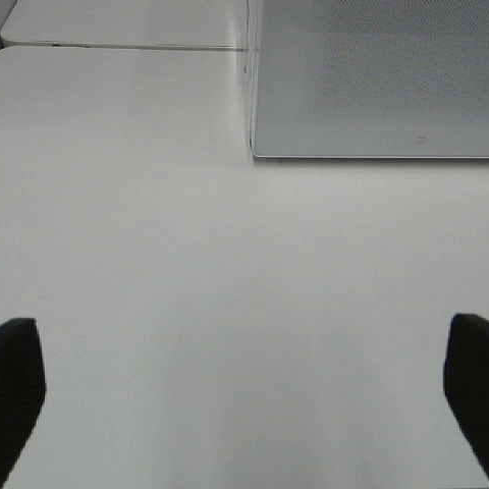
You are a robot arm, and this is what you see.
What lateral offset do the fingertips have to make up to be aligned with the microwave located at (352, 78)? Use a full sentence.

The arm's lateral step to align the jaws with the microwave is 9.5cm to the right.

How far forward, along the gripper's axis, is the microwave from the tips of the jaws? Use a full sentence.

Along the tool axis, the microwave sits beyond the tool tip by 34.6cm.

